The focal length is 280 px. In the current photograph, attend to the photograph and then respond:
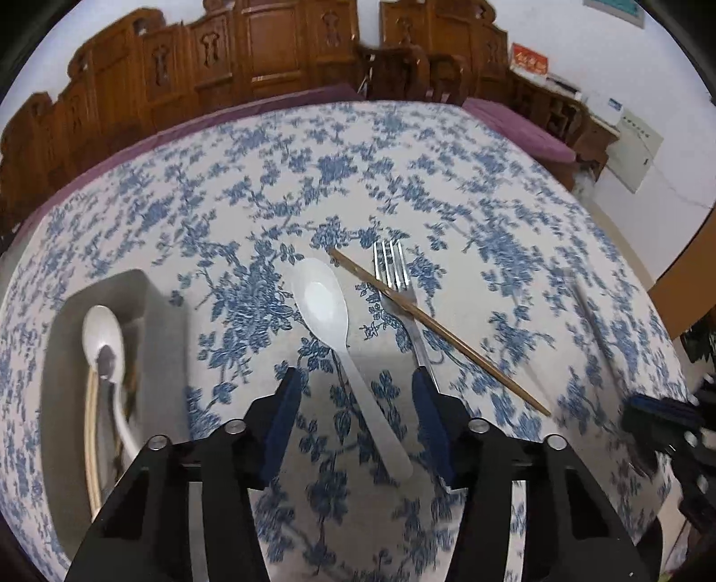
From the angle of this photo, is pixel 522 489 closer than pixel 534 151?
Yes

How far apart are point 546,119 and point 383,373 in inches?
54.58

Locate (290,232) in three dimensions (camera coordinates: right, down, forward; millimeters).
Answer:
(-59, -64, 232)

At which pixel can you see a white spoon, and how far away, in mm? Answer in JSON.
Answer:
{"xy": [331, 323], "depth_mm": 182}

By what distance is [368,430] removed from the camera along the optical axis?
15.1 centimetres

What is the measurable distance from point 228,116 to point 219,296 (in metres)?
0.904

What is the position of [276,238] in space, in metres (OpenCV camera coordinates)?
(-0.071, -0.057, 0.227)

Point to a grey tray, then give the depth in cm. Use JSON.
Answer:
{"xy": [165, 313], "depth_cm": 14.9}

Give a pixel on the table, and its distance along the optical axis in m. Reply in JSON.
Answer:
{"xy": [367, 148], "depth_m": 0.330}

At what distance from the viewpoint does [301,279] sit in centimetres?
20.4

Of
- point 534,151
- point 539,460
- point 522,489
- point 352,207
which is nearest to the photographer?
point 539,460

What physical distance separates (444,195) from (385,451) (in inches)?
10.07

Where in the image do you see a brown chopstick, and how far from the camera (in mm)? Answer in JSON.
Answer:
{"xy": [447, 336], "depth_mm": 182}

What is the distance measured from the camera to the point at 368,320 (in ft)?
0.626

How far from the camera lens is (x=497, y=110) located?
85.0 cm

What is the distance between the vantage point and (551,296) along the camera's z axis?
0.209m

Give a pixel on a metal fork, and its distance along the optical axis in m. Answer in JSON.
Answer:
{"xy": [394, 273], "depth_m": 0.213}

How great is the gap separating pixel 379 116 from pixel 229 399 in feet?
1.601

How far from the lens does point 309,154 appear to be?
1.039 feet

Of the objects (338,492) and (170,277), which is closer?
(338,492)

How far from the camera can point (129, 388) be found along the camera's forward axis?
0.479 ft

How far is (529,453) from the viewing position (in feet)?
0.213
